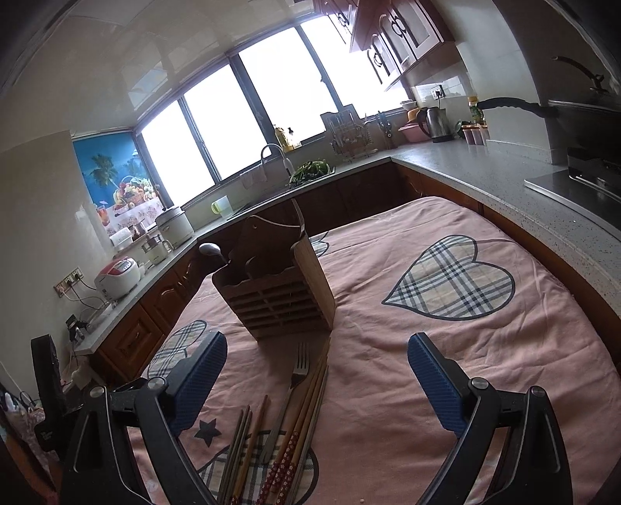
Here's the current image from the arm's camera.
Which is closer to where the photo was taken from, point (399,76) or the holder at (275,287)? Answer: The holder at (275,287).
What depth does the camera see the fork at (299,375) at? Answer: 29.2 centimetres.
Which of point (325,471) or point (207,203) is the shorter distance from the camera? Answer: Point (325,471).
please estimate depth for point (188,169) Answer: 207.2 centimetres.
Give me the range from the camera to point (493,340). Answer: 19.9 centimetres.
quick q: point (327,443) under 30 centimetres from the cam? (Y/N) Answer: Y.
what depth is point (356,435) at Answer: 18.9 centimetres.
